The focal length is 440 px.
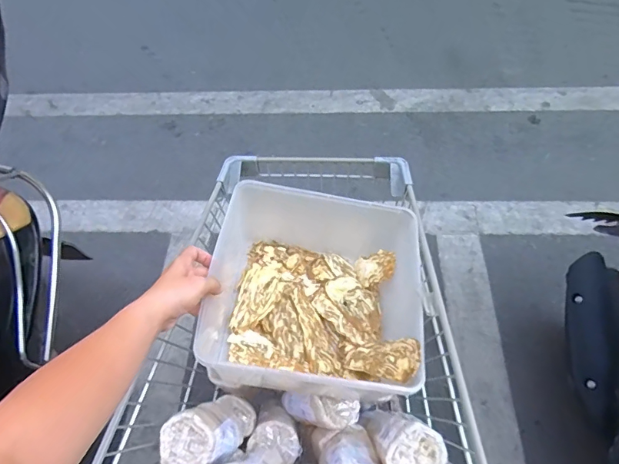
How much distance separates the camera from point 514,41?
2315 millimetres

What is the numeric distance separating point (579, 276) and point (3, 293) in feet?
4.770

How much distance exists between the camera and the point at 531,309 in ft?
5.452

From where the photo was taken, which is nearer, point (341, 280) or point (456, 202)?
point (341, 280)

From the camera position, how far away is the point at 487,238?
5.699 ft

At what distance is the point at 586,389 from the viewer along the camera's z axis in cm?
119.3

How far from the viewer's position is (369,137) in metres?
2.038

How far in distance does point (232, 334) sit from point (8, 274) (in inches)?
26.33

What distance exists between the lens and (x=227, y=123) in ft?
6.944

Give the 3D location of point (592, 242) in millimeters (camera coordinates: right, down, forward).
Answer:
(1112, 41, 1731)

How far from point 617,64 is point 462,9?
829 mm

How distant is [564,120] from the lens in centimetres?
199.3

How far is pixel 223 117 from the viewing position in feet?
7.004

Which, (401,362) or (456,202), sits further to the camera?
(456,202)

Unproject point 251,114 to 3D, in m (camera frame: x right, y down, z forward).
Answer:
(-0.279, -0.571, 2.131)

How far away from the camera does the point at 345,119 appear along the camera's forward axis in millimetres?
2098

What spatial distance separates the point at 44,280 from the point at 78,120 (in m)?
1.381

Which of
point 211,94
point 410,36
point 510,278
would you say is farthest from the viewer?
point 410,36

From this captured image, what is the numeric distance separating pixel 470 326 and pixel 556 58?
154.7 centimetres

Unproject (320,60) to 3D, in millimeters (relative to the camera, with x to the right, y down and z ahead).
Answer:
(60, -953, 2443)

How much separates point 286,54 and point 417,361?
7.291ft

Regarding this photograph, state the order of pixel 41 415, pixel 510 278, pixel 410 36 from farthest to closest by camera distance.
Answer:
pixel 410 36, pixel 510 278, pixel 41 415

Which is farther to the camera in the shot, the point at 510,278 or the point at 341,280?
the point at 510,278
